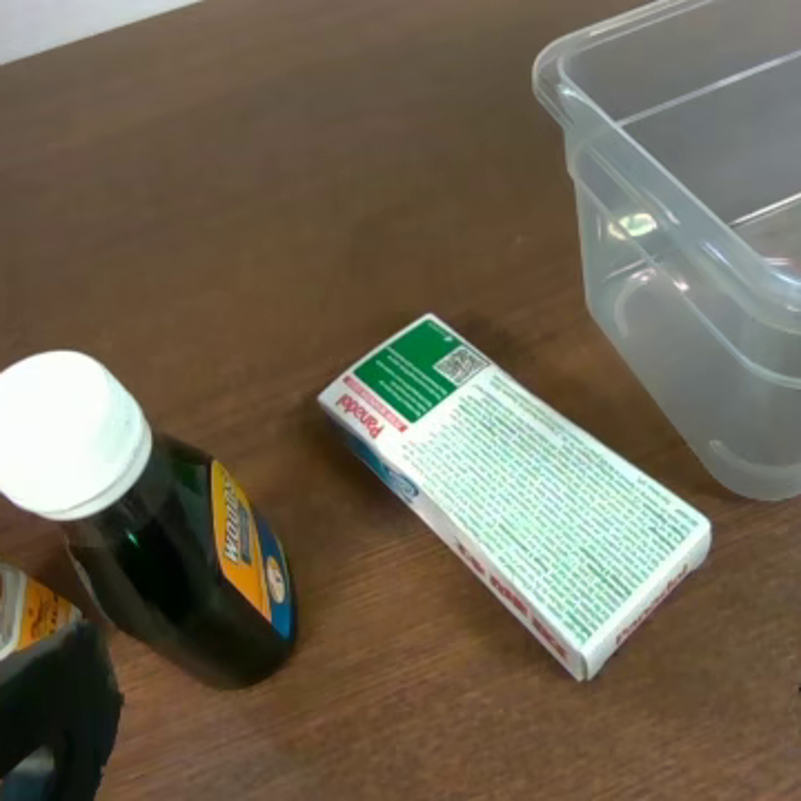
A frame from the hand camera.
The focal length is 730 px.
**Question:** does the tool need to go right to center on the bottle located at [172, 546]
Write 1 for yes and 0 for no.
**Answer:** 0

**Question:** What's the lateral misalignment of the white cap located at [54, 421] relative to the jaws?
**Answer:** 0.079 m left, more or less.

**Question:** For the next grasp on the box located at [572, 535], shift left or shift right?
**Answer:** Right, that's it.

**Question:** Tell me the along-axis distance from the gripper's tips to the box located at [572, 535].
**Answer:** About 0.091 m, forward only.

**Question:** vertical offset, wrist-cam image, gripper line to the white cap located at [54, 421]
**Answer:** Move 0.008 m up.

**Question:** I need the approach-axis distance from the fingertips to the bottle located at [172, 546].
**Answer:** That'd be 0.060 m.

**Question:** Would a 0.08 m advance of the TCP along its approach vector fall short of the white cap located at [54, 421]? Write 1 for yes and 0 for no.
**Answer:** 0

